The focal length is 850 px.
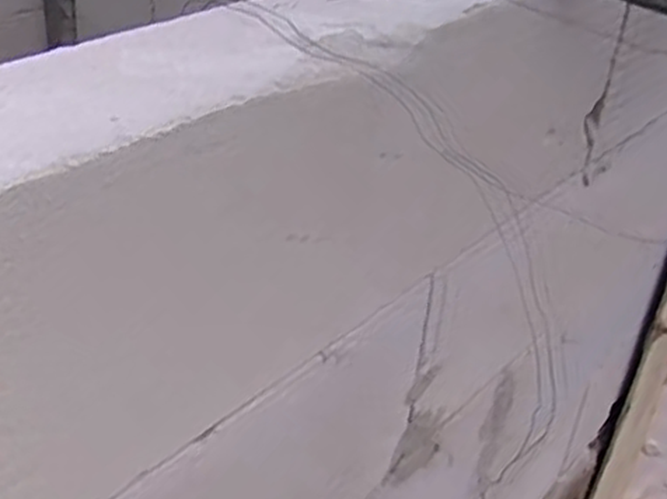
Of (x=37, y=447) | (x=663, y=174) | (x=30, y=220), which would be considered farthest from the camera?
(x=663, y=174)

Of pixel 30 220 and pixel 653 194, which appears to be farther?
pixel 653 194

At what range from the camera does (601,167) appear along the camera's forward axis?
0.81 meters

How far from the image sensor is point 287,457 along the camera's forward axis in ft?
1.84

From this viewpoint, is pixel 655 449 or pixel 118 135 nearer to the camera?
pixel 118 135

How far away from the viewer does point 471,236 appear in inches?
25.58

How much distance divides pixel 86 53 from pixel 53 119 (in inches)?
2.72

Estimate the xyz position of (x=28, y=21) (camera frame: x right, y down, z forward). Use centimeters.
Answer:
(-63.2, -47.3, 177.4)

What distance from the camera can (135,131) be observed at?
1.149 feet

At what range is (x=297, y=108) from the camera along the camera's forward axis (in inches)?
16.43

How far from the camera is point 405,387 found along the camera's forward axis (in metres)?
0.68

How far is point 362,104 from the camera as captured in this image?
446 mm

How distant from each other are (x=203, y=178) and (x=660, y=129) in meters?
0.68

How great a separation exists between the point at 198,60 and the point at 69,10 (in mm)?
1510

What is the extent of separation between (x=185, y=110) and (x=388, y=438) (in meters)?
0.39

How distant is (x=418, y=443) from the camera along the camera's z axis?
0.74 meters

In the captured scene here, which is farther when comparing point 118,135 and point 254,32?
point 254,32

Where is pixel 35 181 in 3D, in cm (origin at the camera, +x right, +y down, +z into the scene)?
(-11.0, -2.5, 31.9)

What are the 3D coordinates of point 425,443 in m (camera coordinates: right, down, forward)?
(0.080, 0.168, 0.749)

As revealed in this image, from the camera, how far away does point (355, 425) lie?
613mm

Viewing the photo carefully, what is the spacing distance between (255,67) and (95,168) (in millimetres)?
111

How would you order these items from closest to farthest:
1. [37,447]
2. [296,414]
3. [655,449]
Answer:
[37,447], [296,414], [655,449]

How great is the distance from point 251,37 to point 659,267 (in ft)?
2.96
